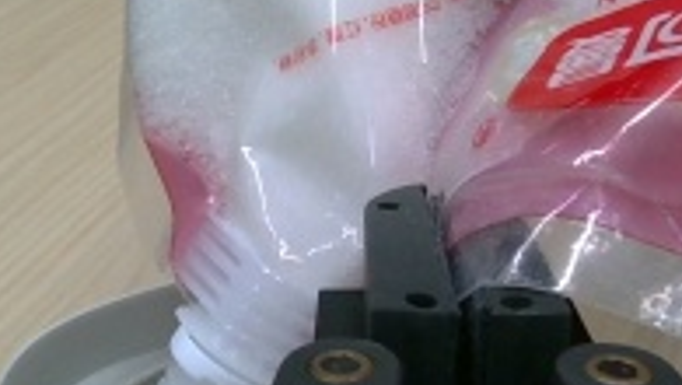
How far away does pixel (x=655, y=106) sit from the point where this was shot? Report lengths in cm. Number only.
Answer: 9.8
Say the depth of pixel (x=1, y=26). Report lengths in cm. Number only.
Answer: 47.1
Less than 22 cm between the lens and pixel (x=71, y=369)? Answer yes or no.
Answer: yes
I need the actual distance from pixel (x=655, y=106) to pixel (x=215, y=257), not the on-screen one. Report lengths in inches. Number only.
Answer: 2.9
